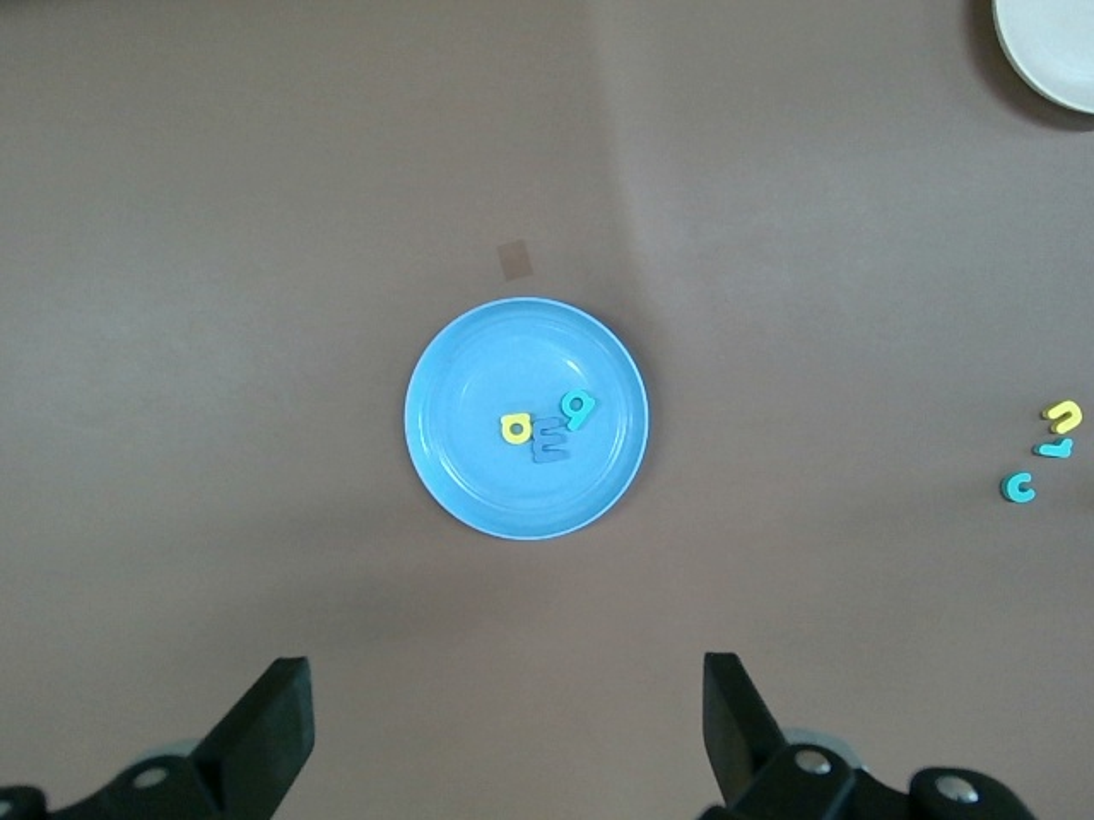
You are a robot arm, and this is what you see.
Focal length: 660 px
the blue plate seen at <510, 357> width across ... 196 mm
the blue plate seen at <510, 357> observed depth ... 553 mm
